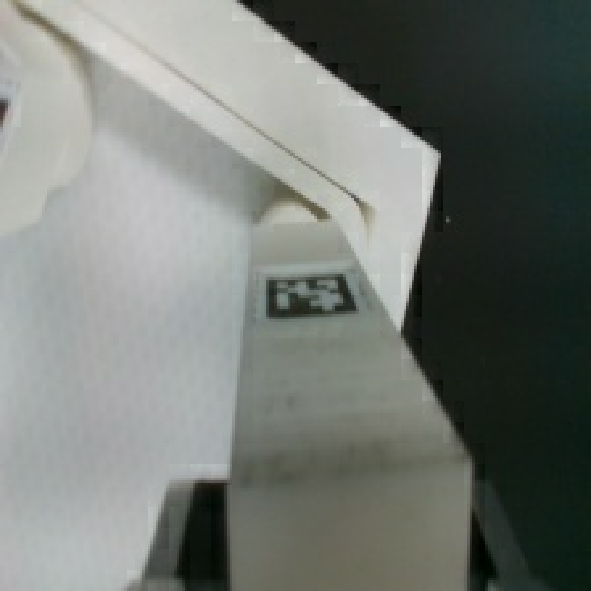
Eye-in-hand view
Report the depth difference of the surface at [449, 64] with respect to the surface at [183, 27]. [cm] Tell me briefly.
Close to 4.2cm.
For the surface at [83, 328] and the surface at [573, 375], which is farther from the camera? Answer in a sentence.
The more distant is the surface at [573, 375].
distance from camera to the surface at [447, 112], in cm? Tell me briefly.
19.2cm or so.
